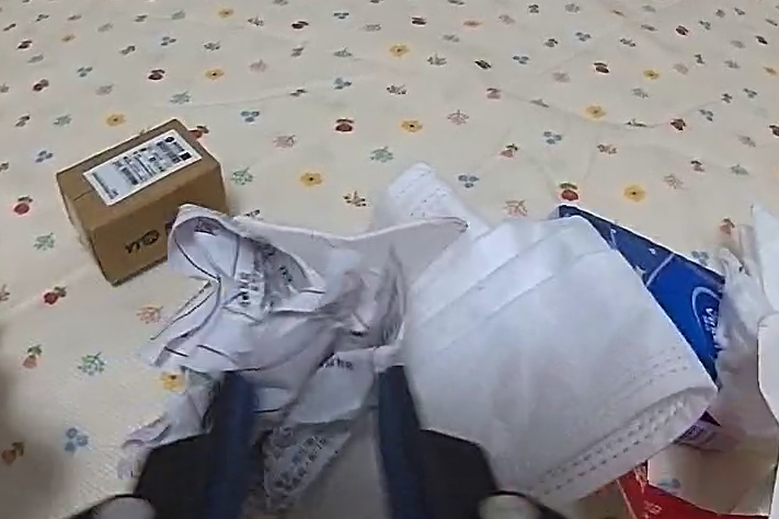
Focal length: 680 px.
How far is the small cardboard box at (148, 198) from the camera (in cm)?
20.2
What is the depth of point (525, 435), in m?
0.127
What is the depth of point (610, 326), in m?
0.130
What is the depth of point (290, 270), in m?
0.140
